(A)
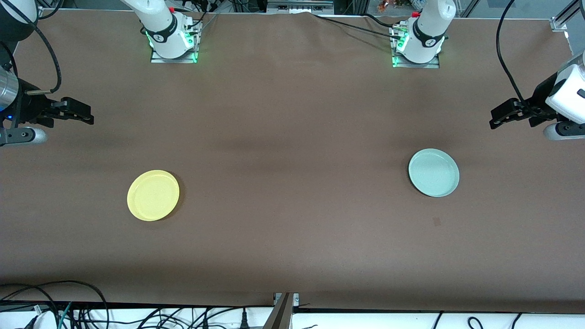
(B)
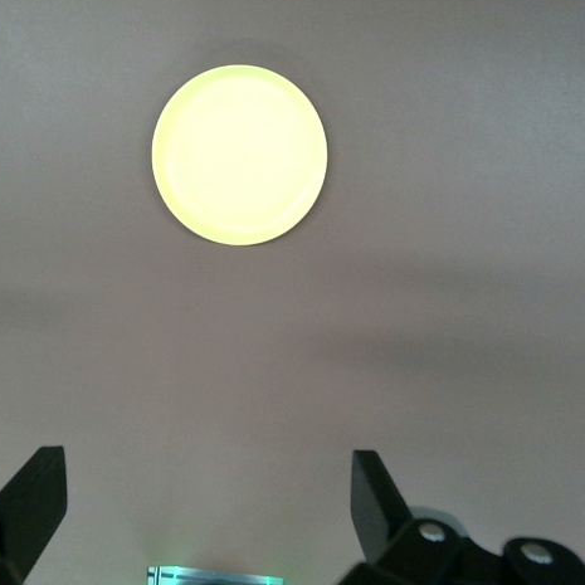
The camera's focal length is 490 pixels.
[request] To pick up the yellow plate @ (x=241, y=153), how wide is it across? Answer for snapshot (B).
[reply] approximately 18.6 centimetres
